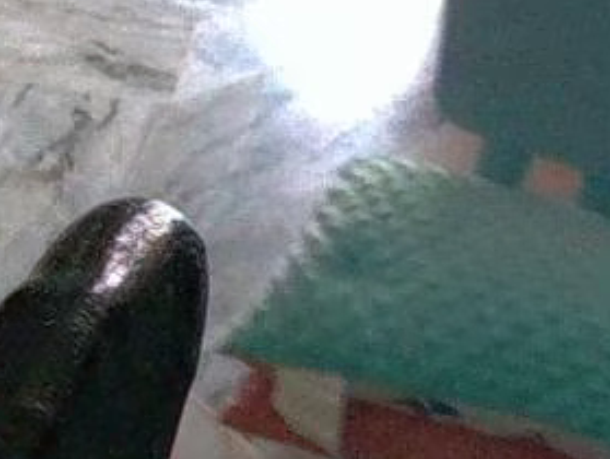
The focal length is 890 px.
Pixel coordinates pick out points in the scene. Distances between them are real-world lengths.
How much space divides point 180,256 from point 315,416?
1.816ft

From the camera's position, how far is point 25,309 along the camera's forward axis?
0.264ft

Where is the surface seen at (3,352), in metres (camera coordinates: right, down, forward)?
(-0.023, 0.010, 0.075)

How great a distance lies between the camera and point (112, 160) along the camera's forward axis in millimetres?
1502

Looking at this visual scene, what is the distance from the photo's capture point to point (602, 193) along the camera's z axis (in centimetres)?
77.6

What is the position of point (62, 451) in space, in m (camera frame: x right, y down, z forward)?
(-0.017, 0.016, 0.069)

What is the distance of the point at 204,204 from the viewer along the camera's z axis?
1446 mm

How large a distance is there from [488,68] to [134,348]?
721 mm

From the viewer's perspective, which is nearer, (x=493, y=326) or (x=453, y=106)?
(x=493, y=326)

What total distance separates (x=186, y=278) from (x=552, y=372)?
0.545 metres

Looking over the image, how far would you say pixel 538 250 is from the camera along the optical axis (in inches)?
26.89

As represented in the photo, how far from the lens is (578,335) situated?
0.616 metres

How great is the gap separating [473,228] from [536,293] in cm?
8.2

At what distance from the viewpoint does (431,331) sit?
2.051 feet

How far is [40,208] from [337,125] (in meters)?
0.551

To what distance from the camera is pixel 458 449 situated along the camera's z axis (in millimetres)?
648

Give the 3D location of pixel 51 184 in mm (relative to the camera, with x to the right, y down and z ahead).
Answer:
(-382, -70, 1434)

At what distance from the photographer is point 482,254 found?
67.1 cm

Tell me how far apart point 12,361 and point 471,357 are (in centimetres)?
56.5
